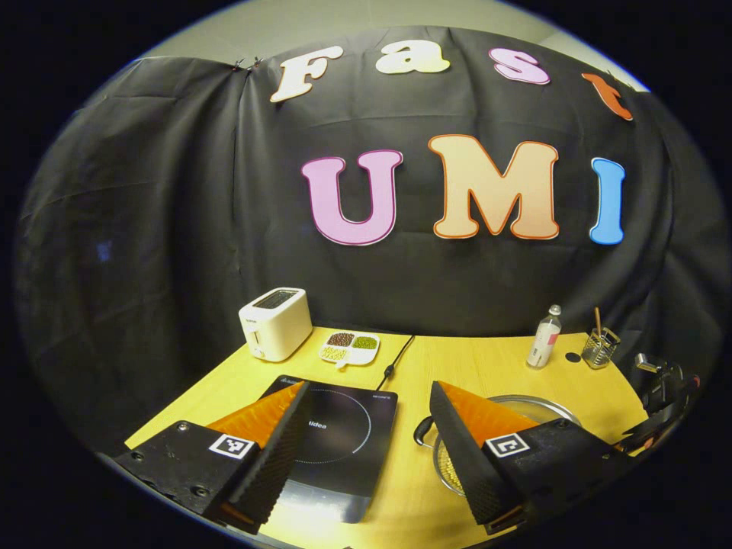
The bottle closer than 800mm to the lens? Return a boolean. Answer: True
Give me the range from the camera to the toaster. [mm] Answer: Approximately 538mm
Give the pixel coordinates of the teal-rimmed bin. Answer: Not found
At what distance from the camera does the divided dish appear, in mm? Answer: Approximately 622mm
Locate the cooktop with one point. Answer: (340, 435)
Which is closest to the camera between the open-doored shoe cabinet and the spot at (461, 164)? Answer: Not visible
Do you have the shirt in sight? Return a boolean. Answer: False
